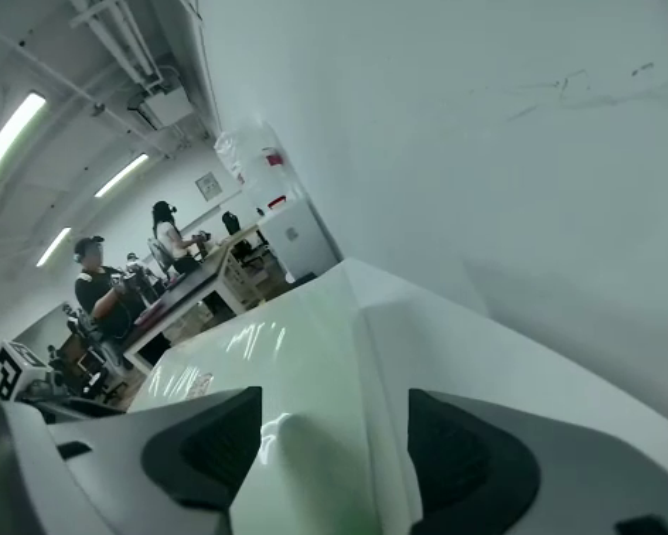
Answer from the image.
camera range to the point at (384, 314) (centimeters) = 23.5
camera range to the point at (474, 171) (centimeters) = 28.2
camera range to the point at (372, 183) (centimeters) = 54.6
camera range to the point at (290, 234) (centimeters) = 112.5
